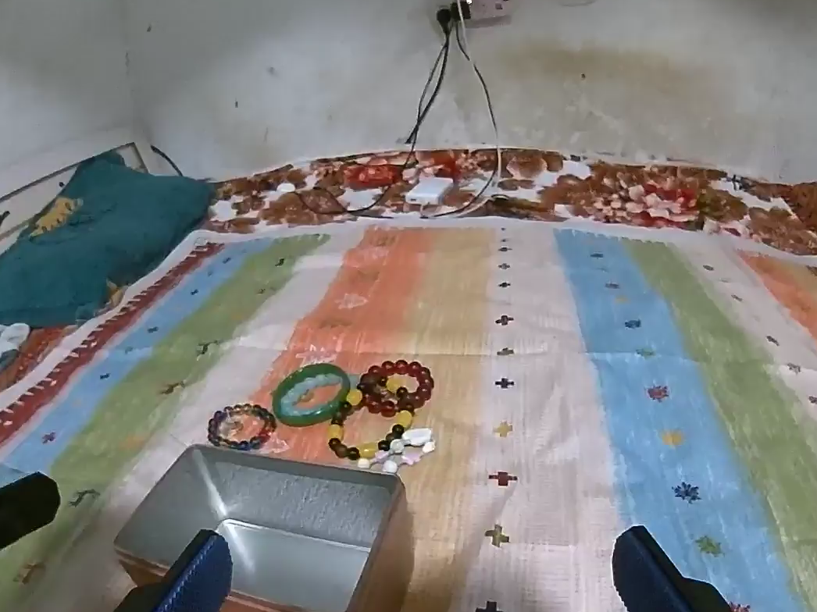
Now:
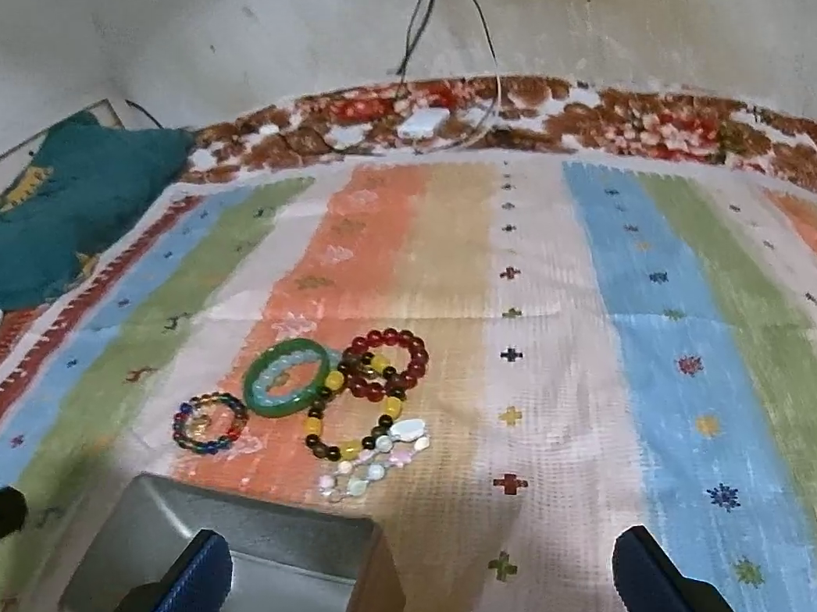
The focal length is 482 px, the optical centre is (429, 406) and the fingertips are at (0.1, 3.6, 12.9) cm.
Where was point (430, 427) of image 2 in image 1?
[436, 435]
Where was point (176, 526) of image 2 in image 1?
[213, 498]
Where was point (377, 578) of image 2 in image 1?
[394, 536]
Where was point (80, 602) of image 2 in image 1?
[129, 550]
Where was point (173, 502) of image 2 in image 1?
[216, 474]
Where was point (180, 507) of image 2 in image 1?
[222, 480]
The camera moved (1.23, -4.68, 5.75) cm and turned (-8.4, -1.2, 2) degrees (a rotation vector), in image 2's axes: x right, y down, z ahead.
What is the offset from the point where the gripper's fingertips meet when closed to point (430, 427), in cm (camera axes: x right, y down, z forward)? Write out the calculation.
In image 1: (436, 435)
Lens distortion: small
Corrected for the turn = (436, 435) rotated by (8.4, 1.2, -2) degrees = (446, 364)
Shift in y = 364 - 427 = -63 px
Pixels from centre = 364 - 406 = -42 px
Depth = (focal length × move down - pixels from centre × move ahead) / shift = (482 × (-4.68) - (-42) × 5.75) / (-63) = (-2255.76 - (-241.5)) / (-63) = -2014.26 / (-63) = 32.0 cm
Right of the camera = (x - centre x) × depth / focal length = (430 - 429) × 32.0 / 482 = 0.1 cm
Down from the camera = (y - centre y) × depth / focal length = (427 - 406) × 32.0 / 482 = 1.4 cm
From the fingertips = (right, down, depth) - fingertips = (0.1, 1.4, 32.0) - (0.1, 3.6, 12.9) = (0.0, -2.2, 19.1) cm
Would closing now pinch that exact spot? no
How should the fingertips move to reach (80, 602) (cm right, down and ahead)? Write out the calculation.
In image 1: (129, 550)
Lens distortion: too large to triangulate
Depth by eye ≈ 17.1 cm
Right of the camera ≈ -16.7 cm
Down from the camera ≈ 9.4 cm
From the fingertips = (right, down, depth) - fingertips = (-16.7, 9.4, 17.1) - (0.1, 3.6, 12.9) = (-16.8, 5.8, 4.2) cm
Would closing now pinch that exact spot? no
